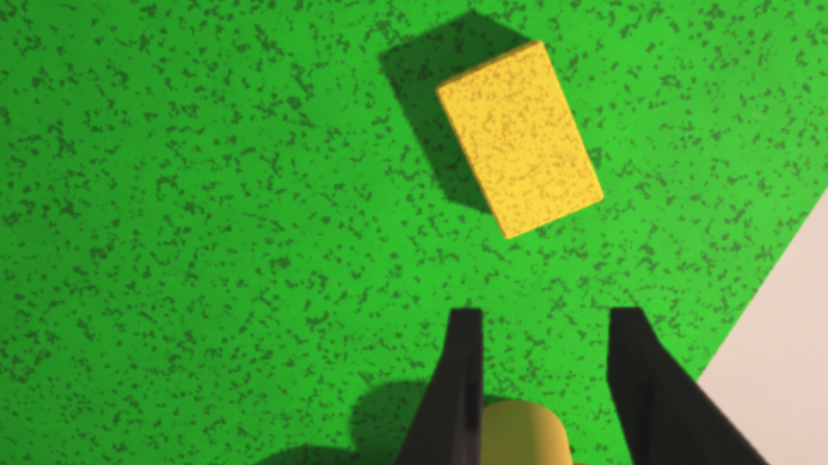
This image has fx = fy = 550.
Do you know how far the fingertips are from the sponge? Distance is 20.9 cm.
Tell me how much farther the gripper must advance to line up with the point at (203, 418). Roughly 24.4 cm ahead of the tips.
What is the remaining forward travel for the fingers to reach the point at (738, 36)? Close to 24.9 cm.
